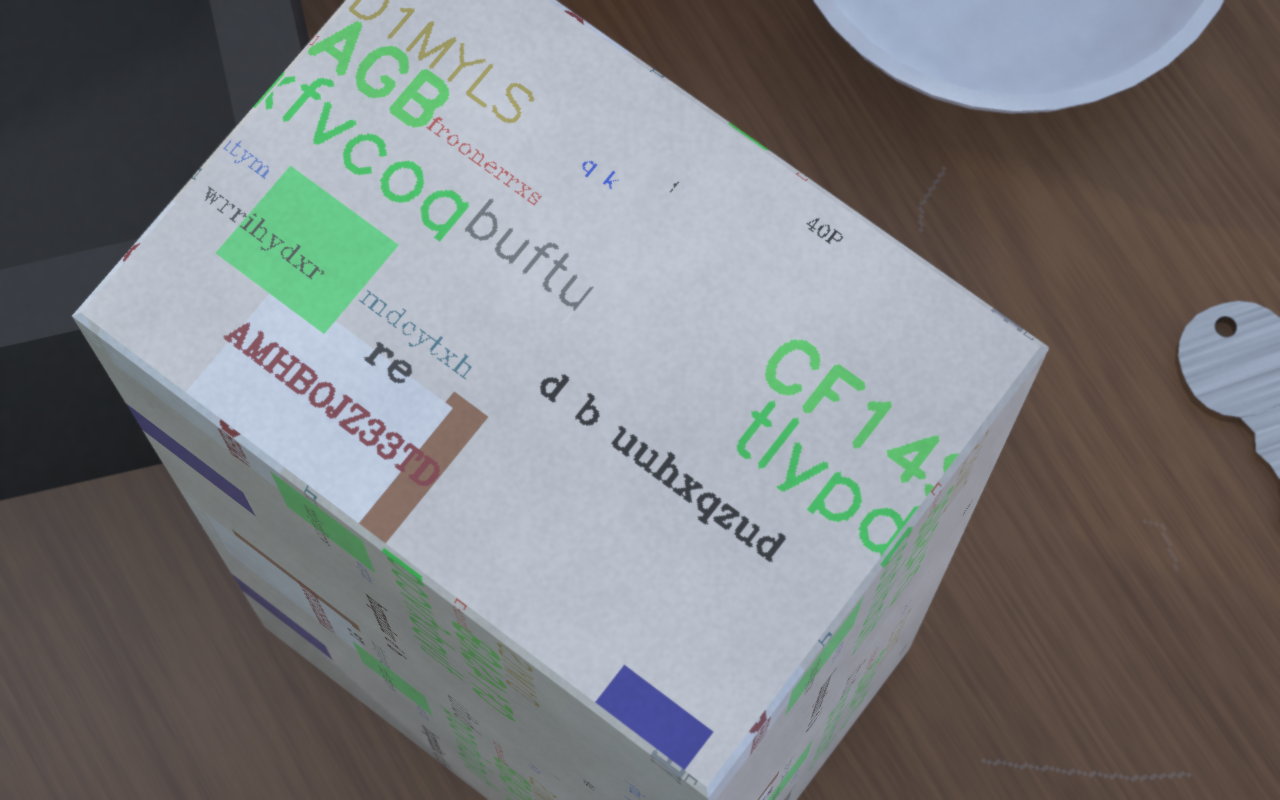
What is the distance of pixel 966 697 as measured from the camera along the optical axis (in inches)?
18.53

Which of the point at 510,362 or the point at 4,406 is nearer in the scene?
the point at 510,362

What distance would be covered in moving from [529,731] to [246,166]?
0.083 metres

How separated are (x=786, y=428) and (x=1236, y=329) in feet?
0.657

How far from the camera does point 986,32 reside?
50.2 cm

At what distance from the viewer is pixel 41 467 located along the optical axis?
469mm

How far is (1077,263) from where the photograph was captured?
0.493 m

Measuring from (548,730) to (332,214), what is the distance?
0.229 ft

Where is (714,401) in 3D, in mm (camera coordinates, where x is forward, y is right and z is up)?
(309, 8, 0)

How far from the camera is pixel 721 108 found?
0.502 metres

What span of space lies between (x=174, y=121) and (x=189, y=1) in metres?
0.024

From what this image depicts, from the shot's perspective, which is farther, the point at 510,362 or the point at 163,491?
the point at 163,491

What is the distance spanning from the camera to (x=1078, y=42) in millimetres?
500

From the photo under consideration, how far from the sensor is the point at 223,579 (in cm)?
47.7

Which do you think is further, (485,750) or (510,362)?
(485,750)

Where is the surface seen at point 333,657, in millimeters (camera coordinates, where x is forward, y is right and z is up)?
(438, -49, -41)

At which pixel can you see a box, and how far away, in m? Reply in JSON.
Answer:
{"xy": [558, 406], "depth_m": 0.308}

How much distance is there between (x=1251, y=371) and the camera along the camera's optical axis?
1.587 feet
